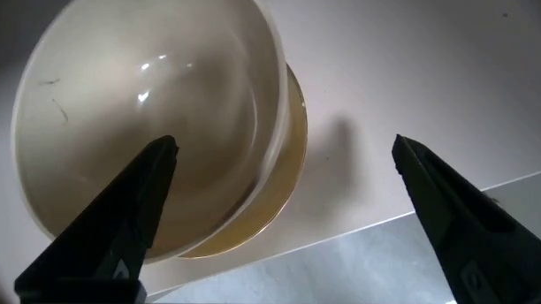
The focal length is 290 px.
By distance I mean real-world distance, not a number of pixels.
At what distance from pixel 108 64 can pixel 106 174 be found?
0.07m

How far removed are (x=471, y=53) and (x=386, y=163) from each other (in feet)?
0.28

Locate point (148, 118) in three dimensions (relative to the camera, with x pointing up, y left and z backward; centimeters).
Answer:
(2.1, 7.8, -18.2)

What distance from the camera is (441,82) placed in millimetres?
179

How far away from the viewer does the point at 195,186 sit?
0.567 feet

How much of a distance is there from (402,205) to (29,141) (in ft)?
0.70

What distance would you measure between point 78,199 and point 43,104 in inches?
2.16

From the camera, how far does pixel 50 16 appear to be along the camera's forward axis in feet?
0.79

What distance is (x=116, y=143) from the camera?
0.18m

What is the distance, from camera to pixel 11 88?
0.24 meters

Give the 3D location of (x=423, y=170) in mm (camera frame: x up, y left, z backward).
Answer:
(-6, -51, -97)

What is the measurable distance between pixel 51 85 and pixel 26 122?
0.02 m

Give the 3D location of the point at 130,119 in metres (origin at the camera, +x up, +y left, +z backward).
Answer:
(0.020, 0.088, -0.180)

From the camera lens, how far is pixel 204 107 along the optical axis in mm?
177

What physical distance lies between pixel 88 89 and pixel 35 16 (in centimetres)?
14.7

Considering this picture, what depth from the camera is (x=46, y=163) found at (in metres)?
0.16

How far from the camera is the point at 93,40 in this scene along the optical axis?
15.2cm

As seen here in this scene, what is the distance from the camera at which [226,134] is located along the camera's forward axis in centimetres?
17.2
